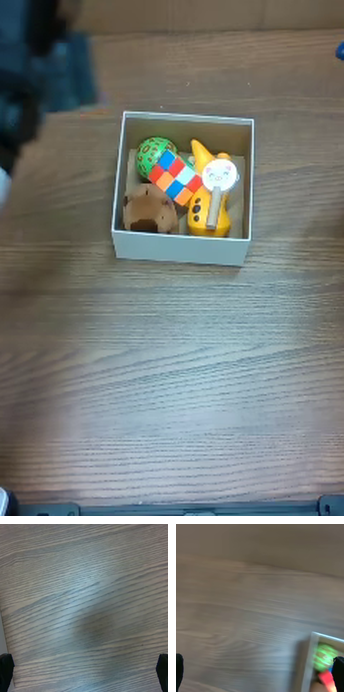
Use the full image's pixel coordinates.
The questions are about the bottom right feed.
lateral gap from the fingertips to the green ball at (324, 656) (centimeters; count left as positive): -14
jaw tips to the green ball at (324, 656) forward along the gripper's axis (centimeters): 18
